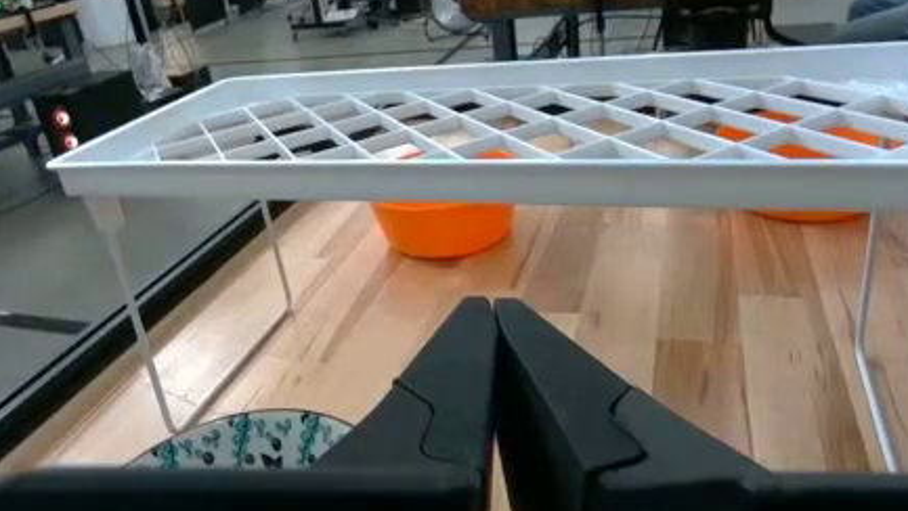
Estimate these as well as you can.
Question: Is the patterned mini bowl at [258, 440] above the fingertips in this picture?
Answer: no

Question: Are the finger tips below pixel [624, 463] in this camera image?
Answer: no

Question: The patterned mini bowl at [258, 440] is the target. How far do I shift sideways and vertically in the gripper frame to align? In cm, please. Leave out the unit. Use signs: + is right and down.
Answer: -8.6, 12.9

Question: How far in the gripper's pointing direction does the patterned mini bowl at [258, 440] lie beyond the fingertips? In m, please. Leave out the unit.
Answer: 0.137

